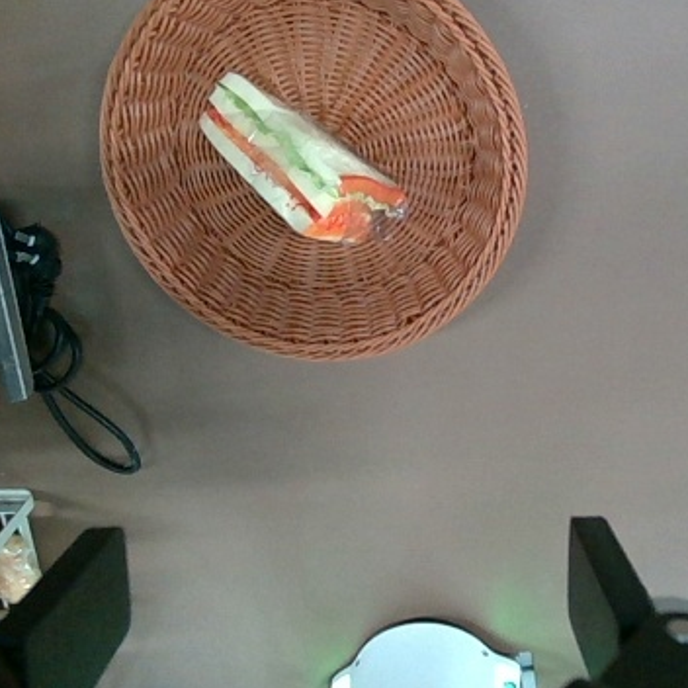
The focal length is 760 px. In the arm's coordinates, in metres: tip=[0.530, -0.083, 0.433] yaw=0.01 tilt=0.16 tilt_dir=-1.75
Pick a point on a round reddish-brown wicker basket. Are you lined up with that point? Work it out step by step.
Round reddish-brown wicker basket: pixel (413, 307)
Going straight down, the gripper lands at: (453, 163)
Gap right in the image ≈ -0.030 m
Gap up in the image ≈ -0.104 m
Image right, in the arm's axes = (cos(yaw), sin(yaw)) = (cos(0.01), sin(0.01)) = (1.000, 0.010)
Image up, in the arm's axes = (-sin(yaw), cos(yaw)) = (-0.010, 1.000)
Move = gap right × image right + gap up × image up = -0.030 × (1.000, 0.010) + (-0.104) × (-0.010, 1.000) = (-0.029, -0.104) m
New position = tip + move = (0.530, -0.083) + (-0.029, -0.104) = (0.501, -0.187) m
Length of the move = √((-0.029)² + (-0.104)²) = 0.108 m
Lined up (within 0.02 m)? 0.108 ≥ 0.02, so no
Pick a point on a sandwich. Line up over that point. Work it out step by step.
Sandwich: pixel (301, 161)
Going straight down, the gripper lands at: (453, 163)
Gap right in the image ≈ -0.095 m
Gap up in the image ≈ 0.017 m
Image right, in the arm's axes = (cos(yaw), sin(yaw)) = (cos(0.01), sin(0.01)) = (1.000, 0.010)
Image up, in the arm's axes = (-sin(yaw), cos(yaw)) = (-0.010, 1.000)
Move = gap right × image right + gap up × image up = -0.095 × (1.000, 0.010) + 0.017 × (-0.010, 1.000) = (-0.095, 0.016) m
New position = tip + move = (0.530, -0.083) + (-0.095, 0.016) = (0.435, -0.067) m
Length of the move = √((-0.095)² + 0.016²) = 0.096 m
Already lined up (within 0.02 m)? 0.096 ≥ 0.02, so no
